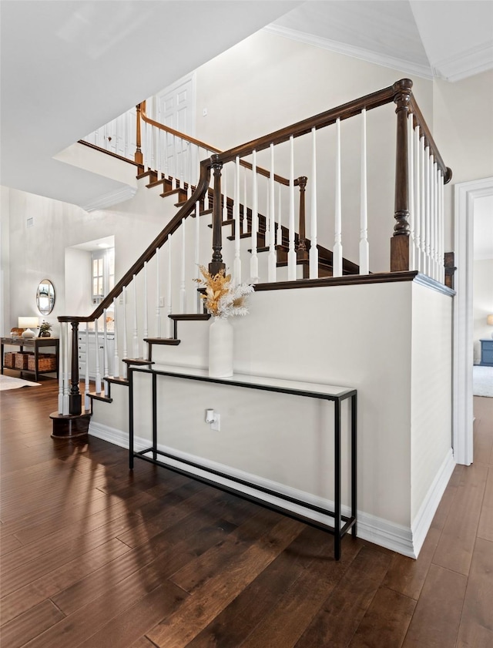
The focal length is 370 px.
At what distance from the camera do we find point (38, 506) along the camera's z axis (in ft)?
7.23

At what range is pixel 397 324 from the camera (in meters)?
1.80

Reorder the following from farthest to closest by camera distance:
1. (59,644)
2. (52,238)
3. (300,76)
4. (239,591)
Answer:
(52,238) > (300,76) > (239,591) > (59,644)

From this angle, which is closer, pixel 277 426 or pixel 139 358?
pixel 277 426

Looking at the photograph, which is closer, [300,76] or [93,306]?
[300,76]

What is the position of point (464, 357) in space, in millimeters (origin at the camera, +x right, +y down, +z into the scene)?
(1733, 269, 2934)

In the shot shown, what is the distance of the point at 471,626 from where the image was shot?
4.44 ft

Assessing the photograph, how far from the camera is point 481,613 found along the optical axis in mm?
1409

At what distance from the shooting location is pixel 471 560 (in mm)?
1720

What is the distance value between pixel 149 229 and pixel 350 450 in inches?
159

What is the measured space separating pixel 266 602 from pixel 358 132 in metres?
4.16

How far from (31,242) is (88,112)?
5532 mm

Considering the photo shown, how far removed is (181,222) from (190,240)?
3.48ft

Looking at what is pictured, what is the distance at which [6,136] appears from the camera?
3.51 metres

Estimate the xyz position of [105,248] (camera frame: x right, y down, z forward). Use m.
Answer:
(-2.49, -1.34, 6.56)

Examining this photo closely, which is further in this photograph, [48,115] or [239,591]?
[48,115]

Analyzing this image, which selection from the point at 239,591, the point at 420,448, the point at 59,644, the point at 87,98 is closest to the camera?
the point at 59,644

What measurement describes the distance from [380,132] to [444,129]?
0.89 metres

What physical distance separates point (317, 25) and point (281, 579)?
4.97m

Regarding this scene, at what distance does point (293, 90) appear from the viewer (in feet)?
14.8

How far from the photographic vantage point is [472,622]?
1.37m

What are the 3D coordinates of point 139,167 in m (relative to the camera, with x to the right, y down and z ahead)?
(-1.47, -2.14, 5.06)

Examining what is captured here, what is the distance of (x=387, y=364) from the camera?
1837 mm
